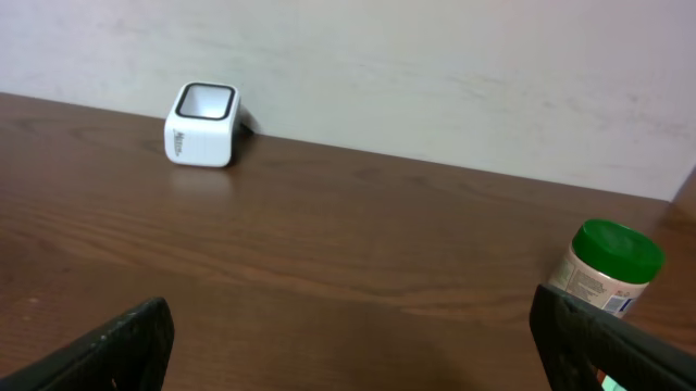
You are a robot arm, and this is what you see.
Query: What's the remaining forward stroke to the jar?
Result: 17.9 cm
Query: How far does the jar sit to either side of the jaws?
Result: right 22.9 cm
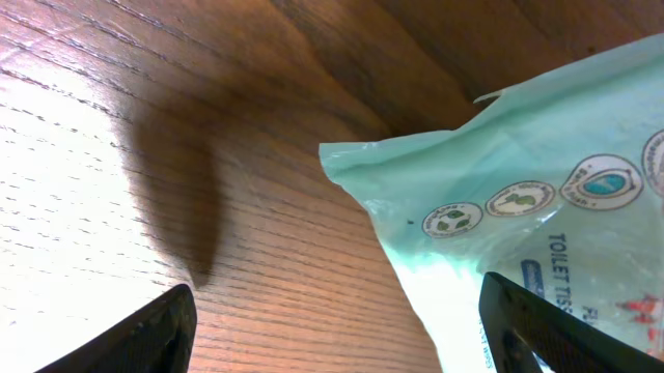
Query: What's the remaining forward stroke to the pale green toilet tissue pack?
Result: 1.3 cm
Query: How far does the pale green toilet tissue pack sit to either side of the jaws?
Result: right 5.4 cm
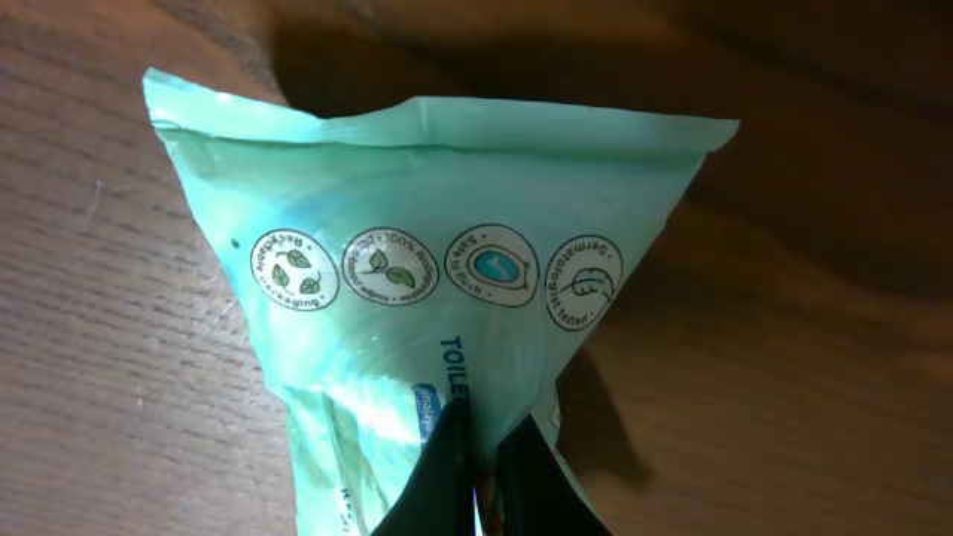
Query: What's the remaining forward stroke to the pale green toilet tissue pack?
Result: 0.6 cm
Query: How far does the pale green toilet tissue pack sit to either side of the jaws?
Result: left 0.7 cm
